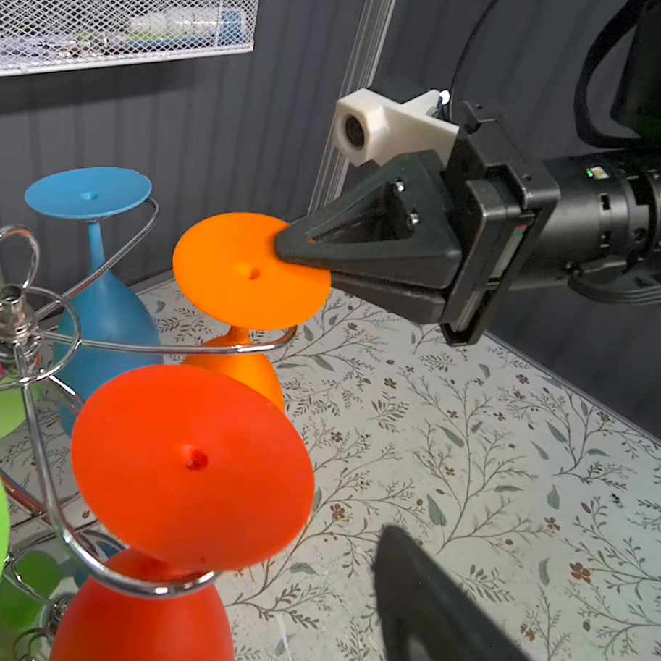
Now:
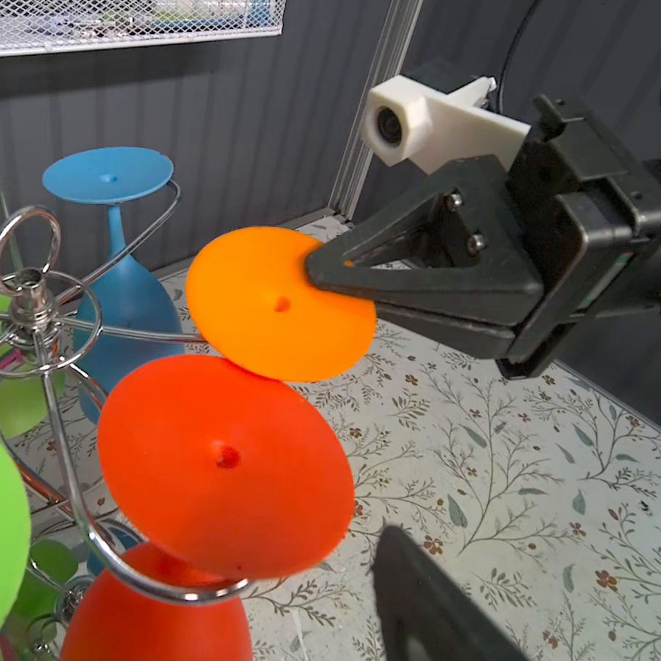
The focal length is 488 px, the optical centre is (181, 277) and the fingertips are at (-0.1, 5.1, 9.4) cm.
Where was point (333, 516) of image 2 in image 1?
[295, 510]
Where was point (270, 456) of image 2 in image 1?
[236, 457]
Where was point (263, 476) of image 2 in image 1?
[229, 475]
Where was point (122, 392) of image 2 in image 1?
[98, 400]
